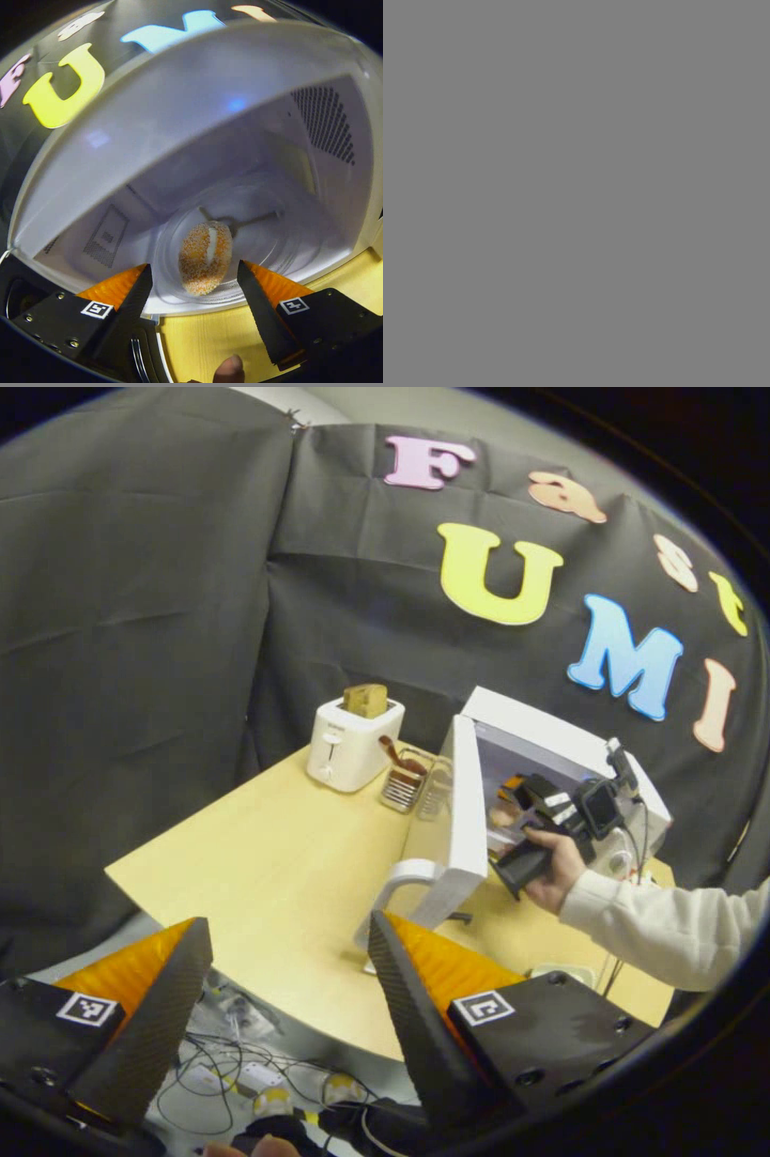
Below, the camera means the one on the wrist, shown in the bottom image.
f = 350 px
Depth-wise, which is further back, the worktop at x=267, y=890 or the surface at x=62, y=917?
surface at x=62, y=917
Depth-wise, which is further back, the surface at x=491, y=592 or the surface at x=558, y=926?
surface at x=491, y=592
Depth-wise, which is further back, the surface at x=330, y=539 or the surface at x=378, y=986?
surface at x=330, y=539
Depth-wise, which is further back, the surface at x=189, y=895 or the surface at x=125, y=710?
surface at x=125, y=710
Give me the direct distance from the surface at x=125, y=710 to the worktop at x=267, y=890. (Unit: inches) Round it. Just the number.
23
